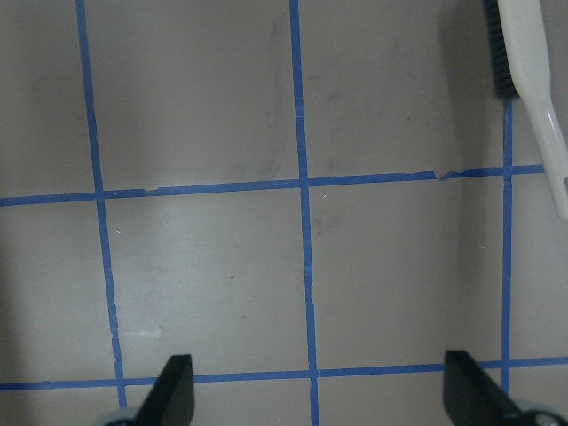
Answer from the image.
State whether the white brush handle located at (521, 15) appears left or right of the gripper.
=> right
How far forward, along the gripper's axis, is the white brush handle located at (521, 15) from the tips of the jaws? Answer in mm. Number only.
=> 266
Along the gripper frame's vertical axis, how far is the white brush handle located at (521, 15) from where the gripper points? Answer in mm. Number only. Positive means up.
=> 231
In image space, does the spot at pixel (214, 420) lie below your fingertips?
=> yes
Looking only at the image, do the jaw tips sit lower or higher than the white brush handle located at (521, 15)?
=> lower
